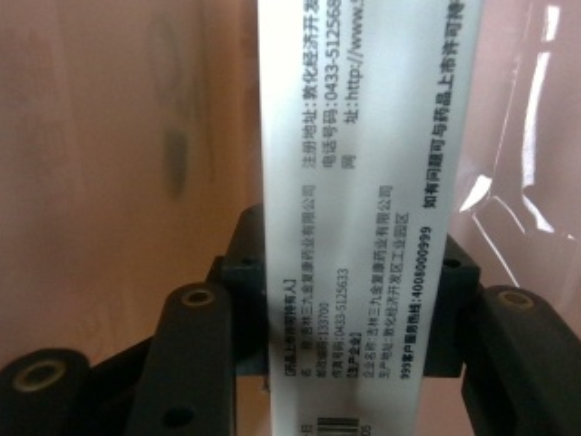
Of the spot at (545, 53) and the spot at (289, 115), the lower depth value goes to the spot at (289, 115).
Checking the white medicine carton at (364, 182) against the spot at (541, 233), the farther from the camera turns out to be the spot at (541, 233).
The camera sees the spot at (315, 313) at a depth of 2.9 in.
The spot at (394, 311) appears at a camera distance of 2.8 in.
